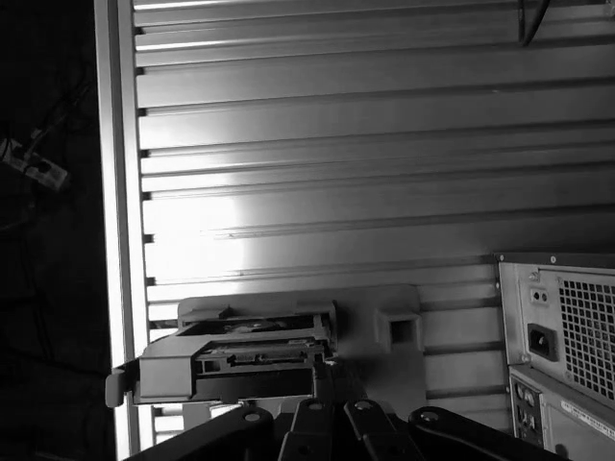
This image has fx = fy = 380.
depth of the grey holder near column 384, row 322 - 12.1 inches
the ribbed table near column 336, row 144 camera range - 13.9 inches
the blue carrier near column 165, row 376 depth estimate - 7.4 inches
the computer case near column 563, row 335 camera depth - 11.0 inches
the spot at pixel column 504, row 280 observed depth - 13.3 inches
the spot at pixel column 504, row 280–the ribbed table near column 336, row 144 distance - 7.7 inches
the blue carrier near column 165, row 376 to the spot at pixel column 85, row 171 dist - 46.7 inches
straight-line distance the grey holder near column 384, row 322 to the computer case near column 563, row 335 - 5.1 inches
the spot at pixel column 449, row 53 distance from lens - 14.0 inches
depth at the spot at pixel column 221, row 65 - 14.0 inches
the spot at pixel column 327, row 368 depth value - 6.0 inches
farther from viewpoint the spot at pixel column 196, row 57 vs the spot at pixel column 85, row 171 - The spot at pixel column 85, row 171
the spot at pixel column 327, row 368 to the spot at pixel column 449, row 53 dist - 13.0 inches
